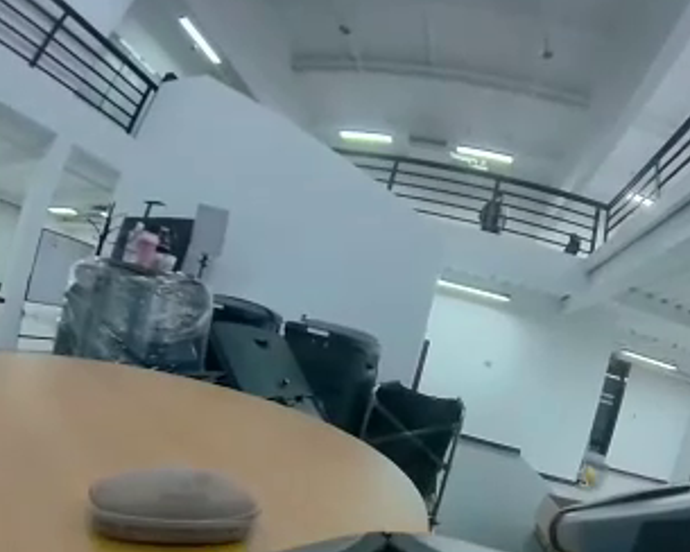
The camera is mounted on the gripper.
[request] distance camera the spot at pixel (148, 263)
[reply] 153 centimeters, roughly.
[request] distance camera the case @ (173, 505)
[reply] 26 centimeters, roughly.
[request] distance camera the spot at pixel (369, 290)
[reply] 274 centimeters, roughly.
